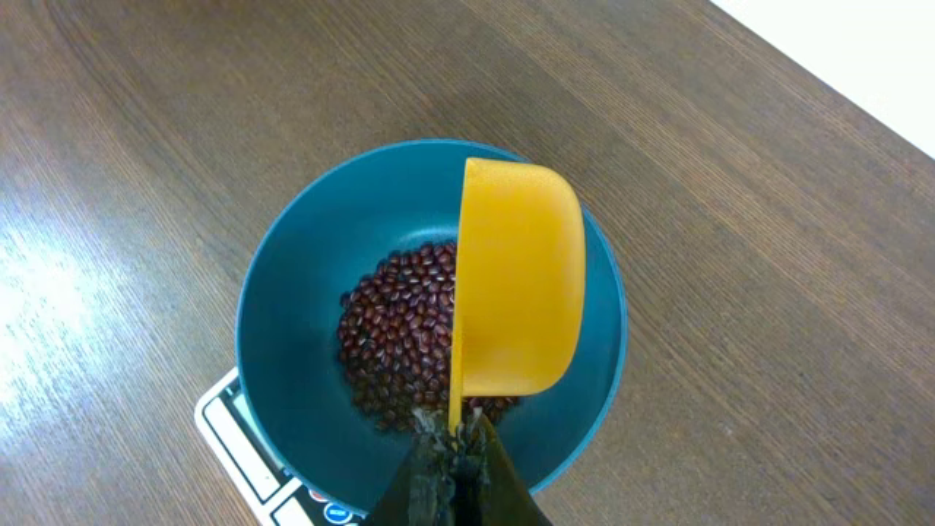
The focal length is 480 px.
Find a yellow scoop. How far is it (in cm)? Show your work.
Location: (520, 225)
Edges: (514, 395), (526, 165)
Size in the image = √((526 - 514)² + (395 - 165)²) = 230 px
True size ≈ 5.5 cm
Distance = focal length · true size / size in the image = 480 · 5.5 / 230 = 11.5 cm
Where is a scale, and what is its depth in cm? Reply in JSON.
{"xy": [287, 504], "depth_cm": 26.0}
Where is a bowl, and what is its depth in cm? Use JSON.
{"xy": [377, 206], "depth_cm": 25.8}
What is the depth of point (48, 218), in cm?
34.2
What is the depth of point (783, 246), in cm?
31.4
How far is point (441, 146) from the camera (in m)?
0.232
